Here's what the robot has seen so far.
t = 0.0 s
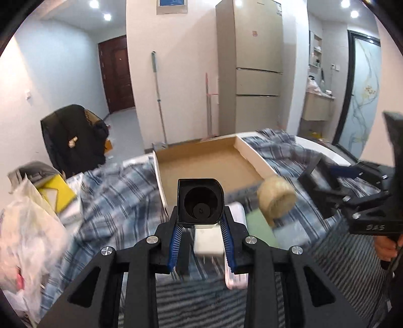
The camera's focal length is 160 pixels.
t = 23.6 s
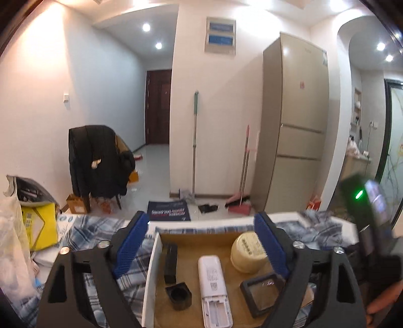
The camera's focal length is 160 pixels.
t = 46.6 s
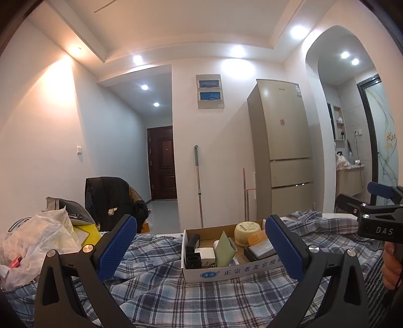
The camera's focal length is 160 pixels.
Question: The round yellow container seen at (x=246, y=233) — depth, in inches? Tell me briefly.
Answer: Estimated at 13.9 inches.

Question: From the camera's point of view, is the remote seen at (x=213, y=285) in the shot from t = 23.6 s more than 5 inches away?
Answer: Yes

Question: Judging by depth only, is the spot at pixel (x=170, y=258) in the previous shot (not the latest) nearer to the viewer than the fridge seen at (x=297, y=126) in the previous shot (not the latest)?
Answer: Yes

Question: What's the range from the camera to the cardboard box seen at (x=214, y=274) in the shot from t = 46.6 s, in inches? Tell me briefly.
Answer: Approximately 9.3 inches.

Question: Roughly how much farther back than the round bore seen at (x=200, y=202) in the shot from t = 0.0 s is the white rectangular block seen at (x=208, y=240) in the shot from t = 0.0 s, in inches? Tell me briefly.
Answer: Something like 4.5 inches.

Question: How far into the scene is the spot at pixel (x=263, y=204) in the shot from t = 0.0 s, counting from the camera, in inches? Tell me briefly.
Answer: Roughly 10.0 inches from the viewpoint.

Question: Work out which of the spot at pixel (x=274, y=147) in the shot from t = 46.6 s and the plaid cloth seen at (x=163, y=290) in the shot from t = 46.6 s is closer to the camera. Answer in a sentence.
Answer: That's the plaid cloth seen at (x=163, y=290) in the shot from t = 46.6 s.

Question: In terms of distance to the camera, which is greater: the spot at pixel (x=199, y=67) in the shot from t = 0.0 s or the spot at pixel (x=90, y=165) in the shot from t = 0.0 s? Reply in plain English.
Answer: The spot at pixel (x=199, y=67) in the shot from t = 0.0 s, I'd say.

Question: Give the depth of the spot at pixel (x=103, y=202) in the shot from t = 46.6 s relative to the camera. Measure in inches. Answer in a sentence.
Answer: The spot at pixel (x=103, y=202) in the shot from t = 46.6 s sits about 48.6 inches away.

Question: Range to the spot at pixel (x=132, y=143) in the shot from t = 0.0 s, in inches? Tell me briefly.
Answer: Somewhere near 82.9 inches.

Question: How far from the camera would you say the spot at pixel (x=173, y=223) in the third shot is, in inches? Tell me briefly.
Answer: 99.5 inches or so.

